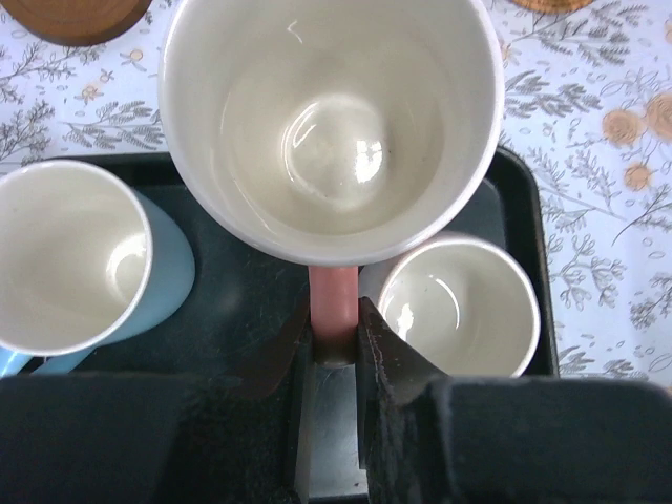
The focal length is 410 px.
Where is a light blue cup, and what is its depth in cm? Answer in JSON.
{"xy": [97, 263], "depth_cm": 25.0}
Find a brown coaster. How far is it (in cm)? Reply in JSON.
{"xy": [61, 21], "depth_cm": 27.9}
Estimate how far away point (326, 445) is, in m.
0.265
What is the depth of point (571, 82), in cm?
30.3
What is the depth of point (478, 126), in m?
0.100
